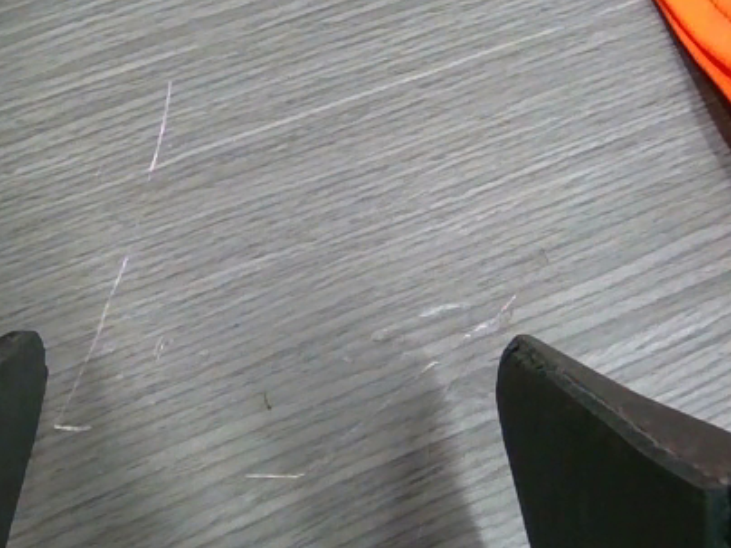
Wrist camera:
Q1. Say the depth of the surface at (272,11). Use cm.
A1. 22

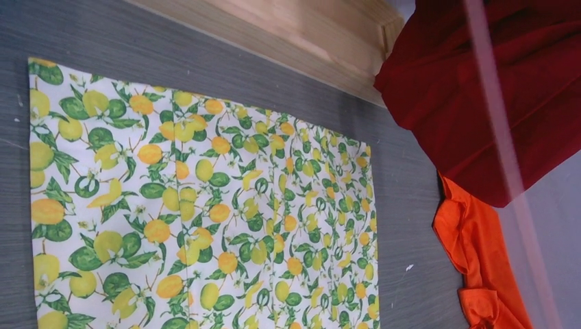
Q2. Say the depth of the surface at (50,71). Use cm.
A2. 23

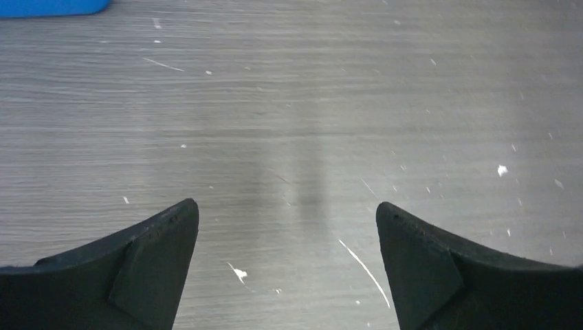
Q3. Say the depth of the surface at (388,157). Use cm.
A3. 29

